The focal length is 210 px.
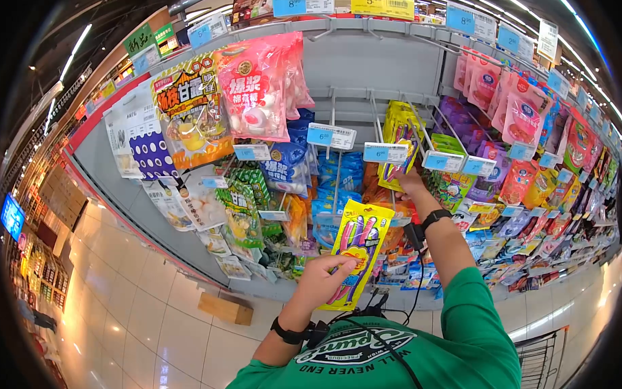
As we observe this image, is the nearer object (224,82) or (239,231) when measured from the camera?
(224,82)

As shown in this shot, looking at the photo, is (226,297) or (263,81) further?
(226,297)

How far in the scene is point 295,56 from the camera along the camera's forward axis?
0.394m

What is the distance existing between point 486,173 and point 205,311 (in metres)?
1.856

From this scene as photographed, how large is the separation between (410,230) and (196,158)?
0.541 metres

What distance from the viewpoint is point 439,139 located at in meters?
0.476

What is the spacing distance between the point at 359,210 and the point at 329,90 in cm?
46.7

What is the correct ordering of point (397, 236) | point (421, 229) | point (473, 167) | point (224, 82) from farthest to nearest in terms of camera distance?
point (397, 236) > point (421, 229) > point (224, 82) > point (473, 167)

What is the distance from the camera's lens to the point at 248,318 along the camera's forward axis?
132.1 cm

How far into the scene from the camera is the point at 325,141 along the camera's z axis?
0.365 meters

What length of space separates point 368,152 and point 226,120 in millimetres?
324

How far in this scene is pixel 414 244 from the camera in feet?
1.450

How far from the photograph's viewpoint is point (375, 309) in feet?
1.909

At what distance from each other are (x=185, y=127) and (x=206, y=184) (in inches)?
6.87

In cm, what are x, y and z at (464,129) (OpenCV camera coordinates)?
(47.9, -20.9, 50.0)

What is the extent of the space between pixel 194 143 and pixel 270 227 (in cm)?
38.5

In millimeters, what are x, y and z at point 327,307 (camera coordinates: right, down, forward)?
(34, 241, 399)

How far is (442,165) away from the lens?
34.6 cm

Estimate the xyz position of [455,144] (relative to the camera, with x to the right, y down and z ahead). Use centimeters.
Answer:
(38.5, -13.8, 44.7)

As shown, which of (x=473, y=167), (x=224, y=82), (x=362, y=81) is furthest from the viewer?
(x=362, y=81)

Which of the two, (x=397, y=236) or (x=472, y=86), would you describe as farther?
(x=397, y=236)

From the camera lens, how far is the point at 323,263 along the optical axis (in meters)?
0.351

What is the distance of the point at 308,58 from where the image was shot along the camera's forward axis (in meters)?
0.585
